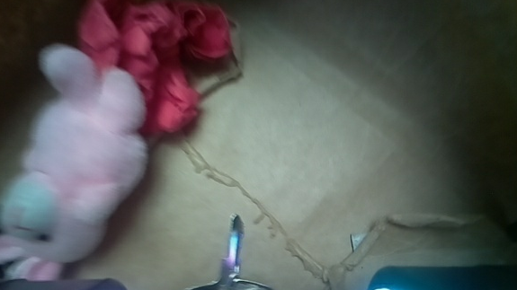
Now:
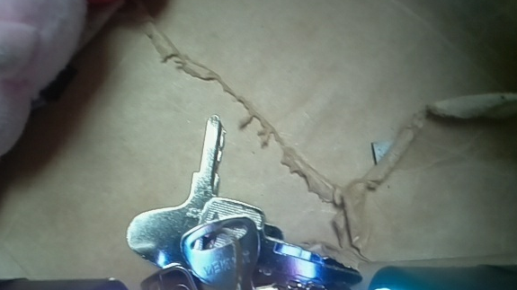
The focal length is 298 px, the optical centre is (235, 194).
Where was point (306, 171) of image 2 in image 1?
[302, 256]
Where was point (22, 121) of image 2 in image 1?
[103, 231]
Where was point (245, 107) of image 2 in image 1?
[258, 207]
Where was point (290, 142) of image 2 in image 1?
[291, 234]
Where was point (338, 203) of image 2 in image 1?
[325, 281]
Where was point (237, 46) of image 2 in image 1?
[252, 160]
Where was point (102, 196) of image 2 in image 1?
[153, 272]
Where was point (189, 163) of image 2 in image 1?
[217, 248]
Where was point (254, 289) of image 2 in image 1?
out of view
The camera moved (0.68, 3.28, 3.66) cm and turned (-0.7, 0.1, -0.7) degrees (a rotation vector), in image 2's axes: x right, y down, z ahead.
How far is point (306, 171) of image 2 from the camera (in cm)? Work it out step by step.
Same point in image 1: (302, 256)
Lens distortion: small
With the camera's turn undone = (302, 256) rotated by (0.7, -0.1, 0.7) degrees = (301, 253)
Shift in y = 253 − 171 = 82 px
Pixels from centre = 253 − 194 = 59 px
Depth = (focal length × move down − pixels from centre × move ahead) ÷ shift = (298 × 3.28 − 59 × 3.66) ÷ 82 = (977.44 − 215.94) ÷ 82 = 761.5 ÷ 82 = 9.3 cm
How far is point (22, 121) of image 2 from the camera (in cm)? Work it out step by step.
Same point in image 1: (103, 231)
Lens distortion: too large to triangulate
Depth by eye ≈ 7.9 cm
